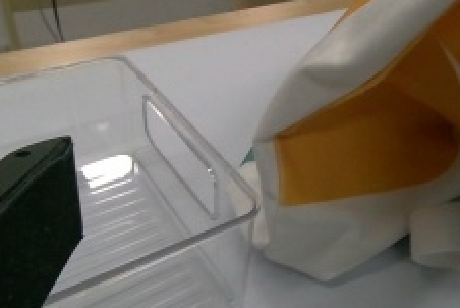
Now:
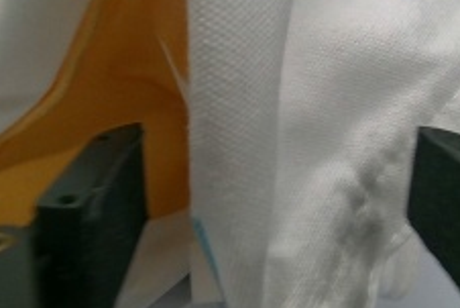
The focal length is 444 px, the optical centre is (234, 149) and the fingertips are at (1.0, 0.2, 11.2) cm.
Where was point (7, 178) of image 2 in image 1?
[299, 141]
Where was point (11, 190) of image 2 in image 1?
[302, 149]
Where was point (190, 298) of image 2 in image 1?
[408, 254]
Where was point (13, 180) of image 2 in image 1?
[303, 143]
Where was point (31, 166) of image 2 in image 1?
[314, 135]
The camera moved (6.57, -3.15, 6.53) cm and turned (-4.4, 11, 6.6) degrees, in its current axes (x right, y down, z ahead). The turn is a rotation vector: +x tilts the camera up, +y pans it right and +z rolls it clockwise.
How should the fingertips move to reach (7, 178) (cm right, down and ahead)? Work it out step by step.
Match in image 1: (299, 141)
Lens distortion: small
Without the rotation = (299, 141) rotated by (4.4, -11, -6.6) degrees = (210, 104)
Disparity in x = 210 - 7 = 203 px
Pixels from centre = 210 - 234 = -24 px
Depth = (focal length * move right - pixels from centre * move ahead) / disparity = (444 * 6.57 - (-24) * 6.53) / 203 = (2917.08 - (-156.72)) / 203 = 3073.8 / 203 = 15.1 cm
Right of the camera = (x - centre x) * depth / focal length = (7 - 234) * 15.1 / 444 = -7.7 cm
Down from the camera = (y - centre y) * depth / focal length = (178 - 149) * 15.1 / 444 = 1.0 cm
From the fingertips = (right, down, depth) - fingertips = (-7.7, 1.0, 15.1) - (1.0, 0.2, 11.2) = (-8.7, 0.8, 3.9) cm
Is that point where the fingertips would close? no
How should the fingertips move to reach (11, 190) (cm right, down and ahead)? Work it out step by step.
Match in image 1: (302, 149)
Lens distortion: small
Without the rotation = (302, 149) rotated by (4.4, -11, -6.6) degrees = (214, 112)
Disparity in x = 214 - 11 = 203 px
Pixels from centre = 214 - 234 = -20 px
Depth = (focal length * move right - pixels from centre * move ahead) / disparity = (444 * 6.57 - (-20) * 6.53) / 203 = (2917.08 - (-130.6)) / 203 = 3047.68 / 203 = 15.0 cm
Right of the camera = (x - centre x) * depth / focal length = (11 - 234) * 15.0 / 444 = -7.5 cm
Down from the camera = (y - centre y) * depth / focal length = (190 - 149) * 15.0 / 444 = 1.4 cm
From the fingertips = (right, down, depth) - fingertips = (-7.5, 1.4, 15.0) - (1.0, 0.2, 11.2) = (-8.5, 1.2, 3.8) cm
Is that point where the fingertips would close? no
